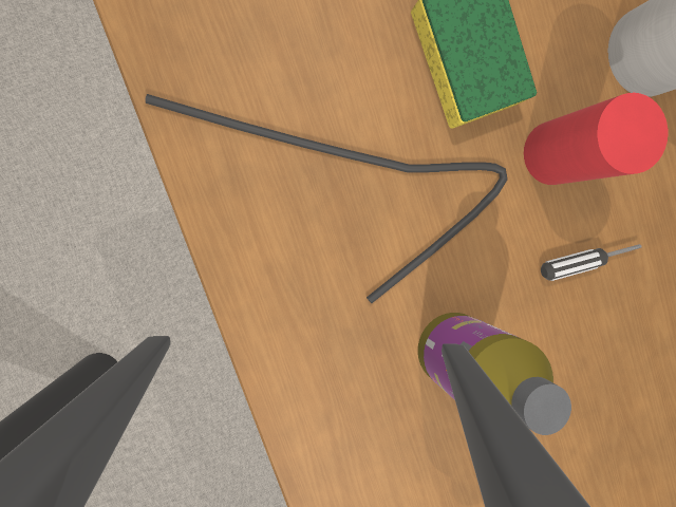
How much distance lies between the sponge at [473, 56] and the screwdriver at [579, 262], point to point? Tell me briefly. Looks like 19.2 centimetres.
Which of the screwdriver at [579, 262] and the cylinder at [598, 142] is at the greater distance from the camera? Tell me briefly. The screwdriver, by depth.
Does the bottle at [502, 364] appear closer to the camera than the sponge at [473, 56] in this picture? (yes/no) Yes.
